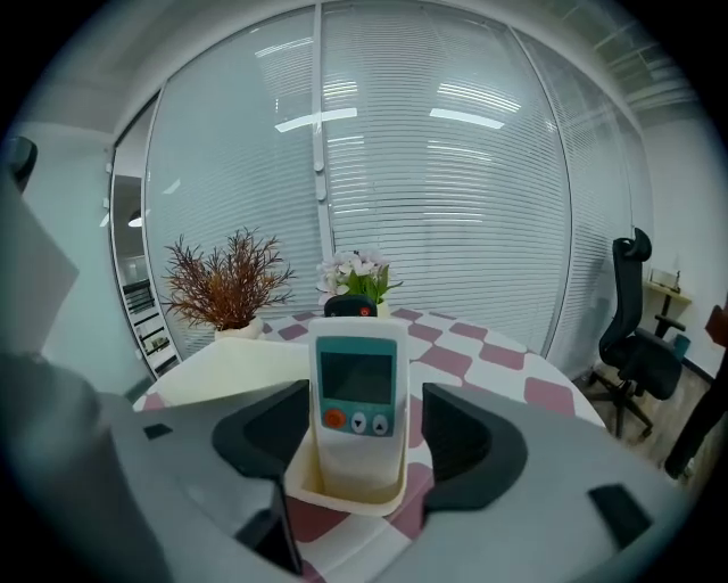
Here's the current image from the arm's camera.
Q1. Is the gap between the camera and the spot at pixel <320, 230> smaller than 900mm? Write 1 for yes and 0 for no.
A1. 1

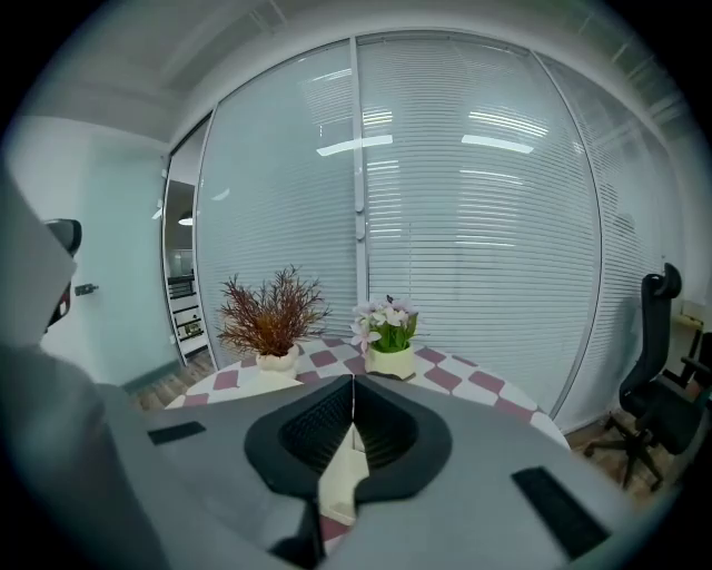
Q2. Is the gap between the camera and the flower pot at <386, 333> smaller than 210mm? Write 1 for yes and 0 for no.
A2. 0

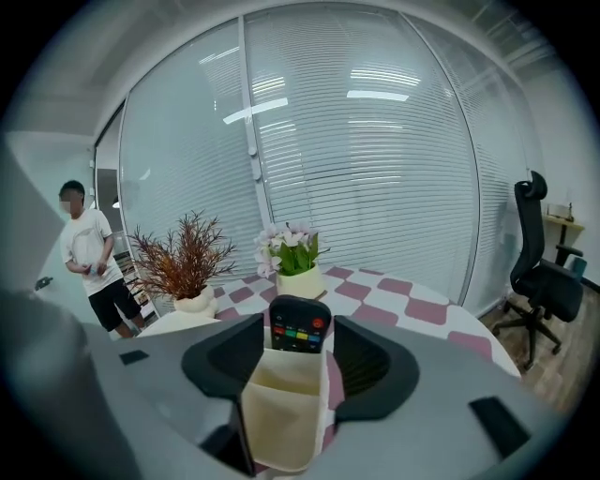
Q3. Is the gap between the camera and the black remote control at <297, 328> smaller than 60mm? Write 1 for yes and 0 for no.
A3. 0

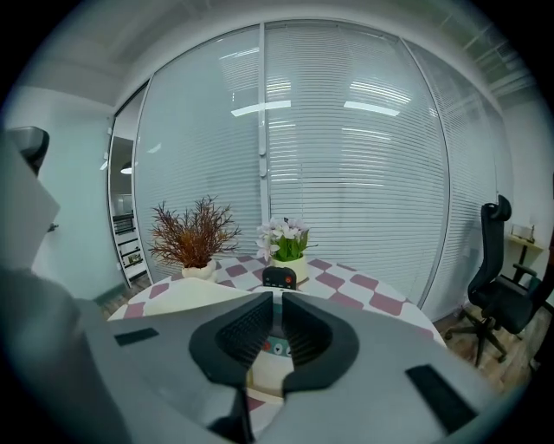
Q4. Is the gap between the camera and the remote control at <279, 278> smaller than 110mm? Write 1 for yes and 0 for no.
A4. 0

